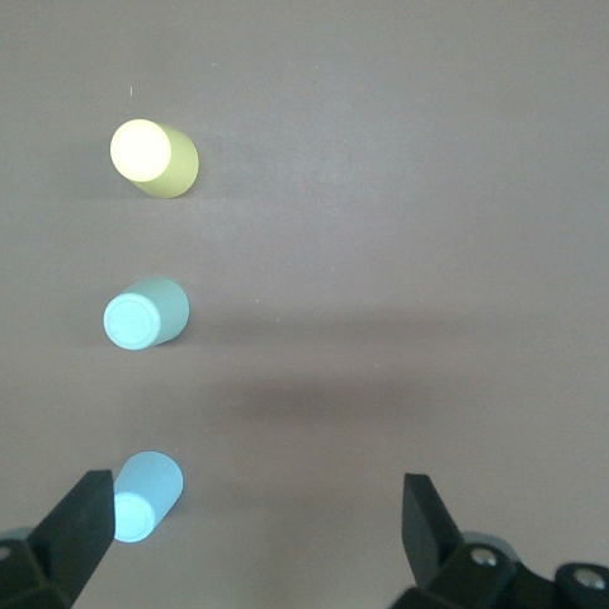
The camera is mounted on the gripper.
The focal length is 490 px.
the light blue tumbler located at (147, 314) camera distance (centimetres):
47
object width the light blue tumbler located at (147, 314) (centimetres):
6
